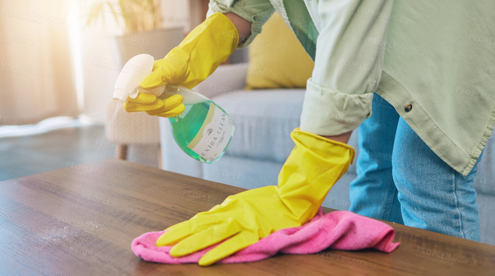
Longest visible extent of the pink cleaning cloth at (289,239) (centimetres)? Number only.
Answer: 35.9
